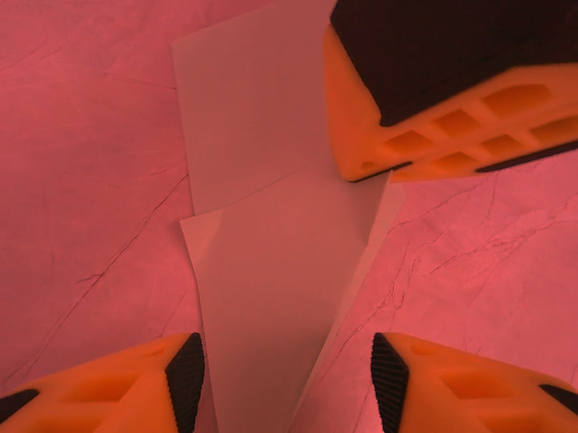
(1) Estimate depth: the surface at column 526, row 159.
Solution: Somewhere near 91 mm.
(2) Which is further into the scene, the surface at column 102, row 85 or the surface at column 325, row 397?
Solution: The surface at column 102, row 85 is farther.
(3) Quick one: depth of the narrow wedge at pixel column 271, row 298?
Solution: Looks like 124 mm.
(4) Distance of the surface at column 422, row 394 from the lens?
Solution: Roughly 62 mm from the viewpoint.
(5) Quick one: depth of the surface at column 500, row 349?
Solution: The surface at column 500, row 349 sits about 141 mm away.
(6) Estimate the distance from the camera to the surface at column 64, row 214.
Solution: Its depth is about 126 mm.
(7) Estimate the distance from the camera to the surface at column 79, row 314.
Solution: It's about 113 mm away.
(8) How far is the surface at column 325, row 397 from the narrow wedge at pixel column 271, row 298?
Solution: ~38 mm
